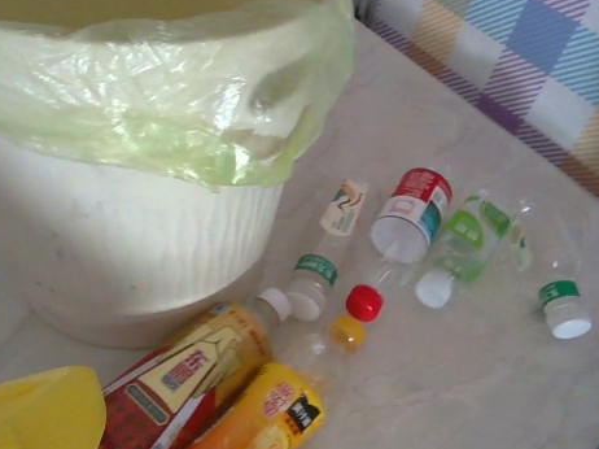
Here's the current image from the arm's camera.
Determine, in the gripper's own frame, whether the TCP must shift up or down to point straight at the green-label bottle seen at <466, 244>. Move the gripper down.
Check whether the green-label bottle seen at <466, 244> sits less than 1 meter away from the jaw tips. yes
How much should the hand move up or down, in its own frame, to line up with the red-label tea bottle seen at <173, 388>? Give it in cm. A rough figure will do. Move the gripper 19 centimeters down.
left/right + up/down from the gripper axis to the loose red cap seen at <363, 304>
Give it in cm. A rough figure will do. Move 1 centimeter right and 21 centimeters down.
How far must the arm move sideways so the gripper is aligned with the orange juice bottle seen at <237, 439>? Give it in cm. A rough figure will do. Around 8 centimeters left.
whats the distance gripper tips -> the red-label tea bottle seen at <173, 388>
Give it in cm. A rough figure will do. It's 29 centimeters.
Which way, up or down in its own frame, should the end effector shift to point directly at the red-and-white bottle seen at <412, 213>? Go down.
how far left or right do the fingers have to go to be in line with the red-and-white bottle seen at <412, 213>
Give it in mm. It comes to 61 millimeters right.
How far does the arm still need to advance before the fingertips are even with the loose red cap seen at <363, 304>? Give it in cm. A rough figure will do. 30 centimeters from the fingertips.
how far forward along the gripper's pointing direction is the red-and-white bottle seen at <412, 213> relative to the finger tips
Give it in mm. 391 millimeters more.
